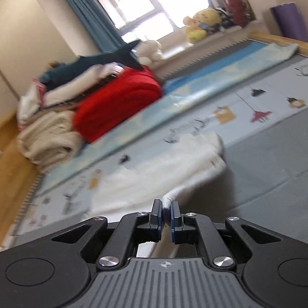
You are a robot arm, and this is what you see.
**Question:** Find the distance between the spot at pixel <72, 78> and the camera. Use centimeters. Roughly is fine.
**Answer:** 122 cm

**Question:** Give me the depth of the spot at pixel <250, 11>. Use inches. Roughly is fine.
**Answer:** 42 in

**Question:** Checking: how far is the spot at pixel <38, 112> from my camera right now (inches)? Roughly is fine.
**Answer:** 49 in

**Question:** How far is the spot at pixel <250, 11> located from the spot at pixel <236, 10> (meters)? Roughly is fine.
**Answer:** 0.11 m

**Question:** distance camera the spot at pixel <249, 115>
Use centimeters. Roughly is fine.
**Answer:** 58 cm

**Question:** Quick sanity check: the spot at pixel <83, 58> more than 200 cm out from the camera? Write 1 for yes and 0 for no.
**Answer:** 0

